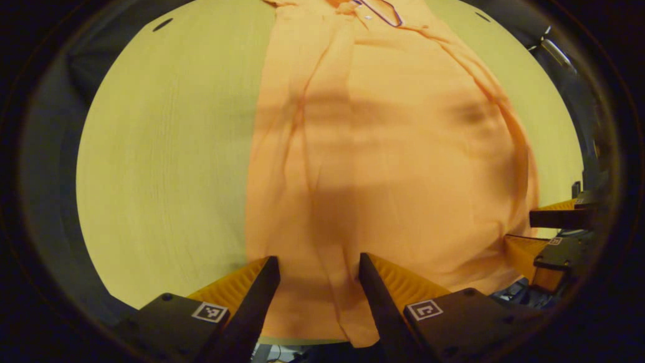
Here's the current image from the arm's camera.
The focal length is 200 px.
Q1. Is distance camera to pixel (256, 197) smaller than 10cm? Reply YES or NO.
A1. NO

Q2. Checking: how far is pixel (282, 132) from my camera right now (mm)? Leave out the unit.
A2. 143

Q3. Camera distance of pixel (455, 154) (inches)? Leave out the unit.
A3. 5.7

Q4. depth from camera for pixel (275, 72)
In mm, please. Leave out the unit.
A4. 152

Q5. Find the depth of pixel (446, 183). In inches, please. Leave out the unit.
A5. 5.6

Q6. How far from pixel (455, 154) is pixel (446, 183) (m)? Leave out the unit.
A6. 0.031

